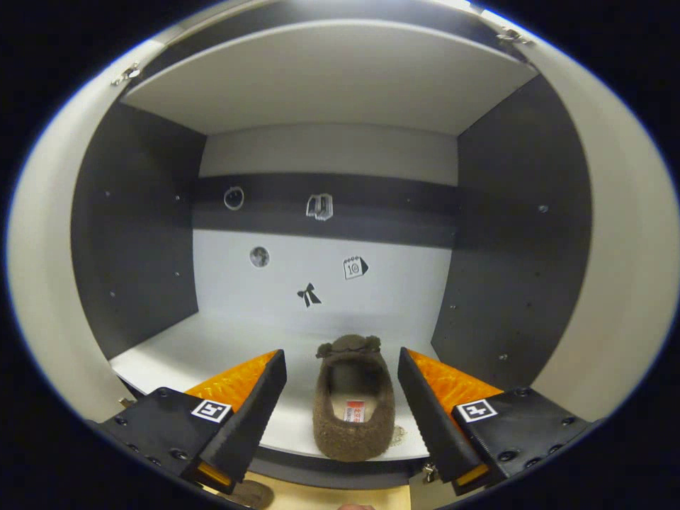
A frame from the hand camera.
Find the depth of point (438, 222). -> Roughly 35.5 centimeters
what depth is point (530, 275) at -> Roughly 14.8 centimeters
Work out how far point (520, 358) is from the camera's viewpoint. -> Roughly 13.2 centimeters
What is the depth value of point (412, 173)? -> Roughly 34.8 centimeters
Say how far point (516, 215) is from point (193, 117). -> Roughly 50.4 centimeters
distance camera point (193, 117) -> Roughly 26.3 centimeters
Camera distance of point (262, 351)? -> Roughly 33.1 centimeters
